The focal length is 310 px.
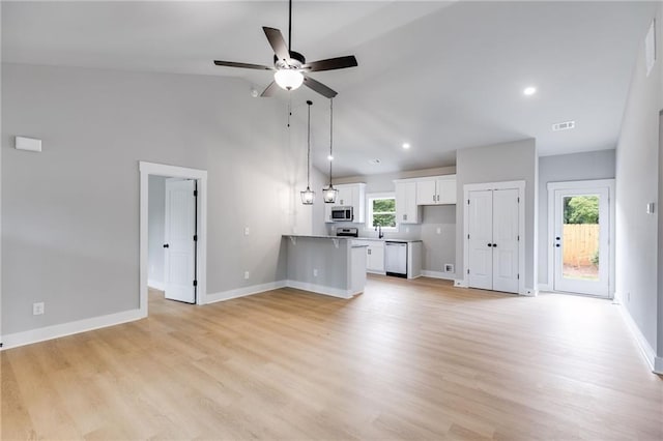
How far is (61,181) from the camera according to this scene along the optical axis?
3.56 meters

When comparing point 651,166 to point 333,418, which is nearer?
point 333,418

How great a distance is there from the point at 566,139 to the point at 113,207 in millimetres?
7276

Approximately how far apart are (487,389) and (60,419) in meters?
3.07

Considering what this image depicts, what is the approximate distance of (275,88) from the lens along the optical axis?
11.1ft

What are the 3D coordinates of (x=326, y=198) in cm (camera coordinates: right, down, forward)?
(-9, -42, 584)

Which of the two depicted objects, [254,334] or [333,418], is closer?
[333,418]

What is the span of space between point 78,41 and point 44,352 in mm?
3154

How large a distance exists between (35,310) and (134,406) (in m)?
2.21

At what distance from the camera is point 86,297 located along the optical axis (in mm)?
3742

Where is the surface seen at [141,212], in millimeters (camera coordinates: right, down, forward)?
(-2590, -106, 4199)

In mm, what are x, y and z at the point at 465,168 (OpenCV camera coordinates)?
(2811, -1096, 6457)

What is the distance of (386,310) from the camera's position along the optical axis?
470 cm

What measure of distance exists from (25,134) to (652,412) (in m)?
6.12

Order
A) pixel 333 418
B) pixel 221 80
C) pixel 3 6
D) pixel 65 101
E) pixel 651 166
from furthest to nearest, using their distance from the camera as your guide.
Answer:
pixel 221 80 > pixel 65 101 > pixel 651 166 > pixel 3 6 > pixel 333 418

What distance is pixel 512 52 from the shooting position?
3.82m

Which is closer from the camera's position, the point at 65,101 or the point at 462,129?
the point at 65,101

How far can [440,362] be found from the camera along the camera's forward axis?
2.92m

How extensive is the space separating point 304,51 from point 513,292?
5556mm

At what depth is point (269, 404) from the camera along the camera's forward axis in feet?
7.35

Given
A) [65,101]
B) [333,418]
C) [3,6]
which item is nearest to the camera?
[333,418]

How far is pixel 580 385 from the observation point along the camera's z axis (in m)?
2.53

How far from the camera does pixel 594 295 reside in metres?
5.75
